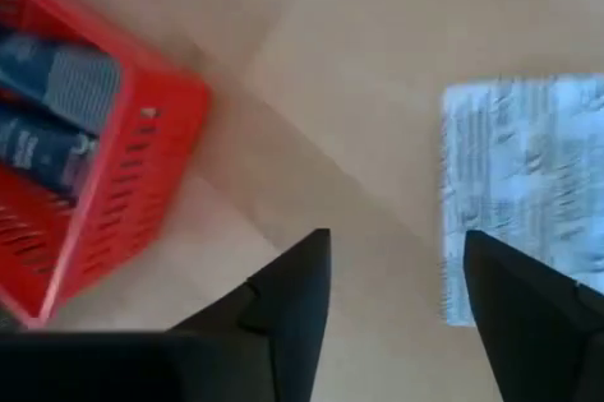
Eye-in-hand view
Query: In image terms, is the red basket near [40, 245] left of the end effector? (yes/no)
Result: Yes.
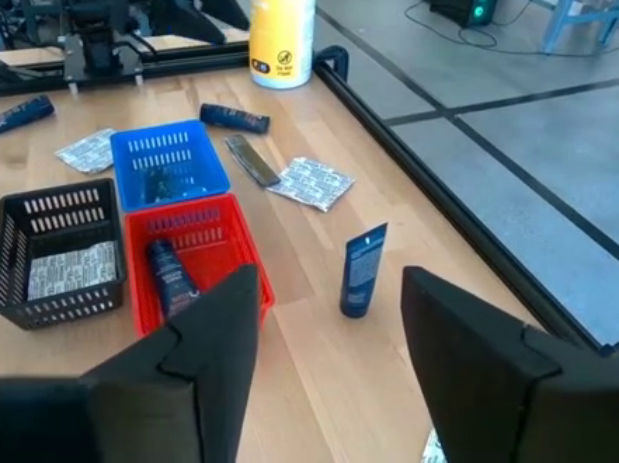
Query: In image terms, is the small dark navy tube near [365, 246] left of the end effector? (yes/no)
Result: No.
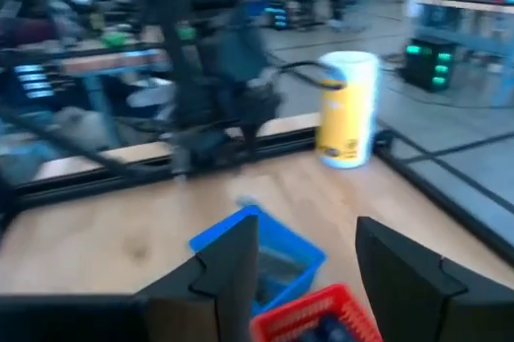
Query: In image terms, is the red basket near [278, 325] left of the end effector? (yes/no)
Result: Yes.
